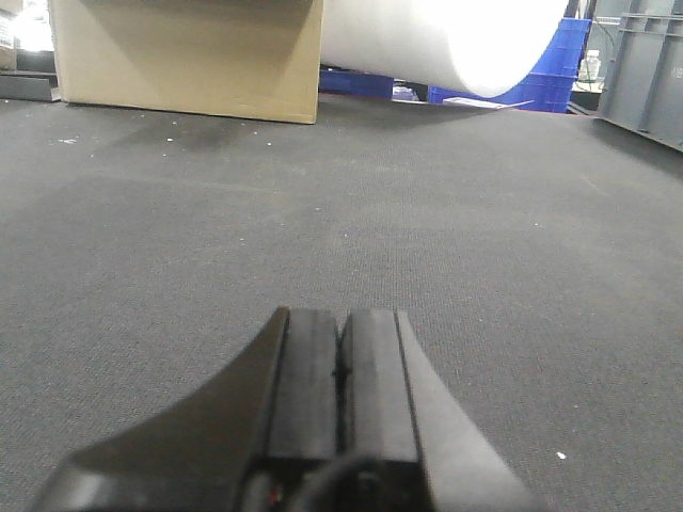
Prompt: Tell me: the spot at pixel (515, 116) or the spot at pixel (534, 250), which is nearer the camera?
Response: spot at pixel (534, 250)

Prompt: How far into the scene is the spot at pixel (268, 179), counting from the camera (millimeters)? No need to be exact.
Response: 659

Prompt: Do you think the spot at pixel (541, 410) or the spot at pixel (295, 133) is closer to the camera?
Response: spot at pixel (541, 410)

Prompt: Which is the far one, the spot at pixel (574, 240) or the spot at pixel (588, 207)?
Response: spot at pixel (588, 207)

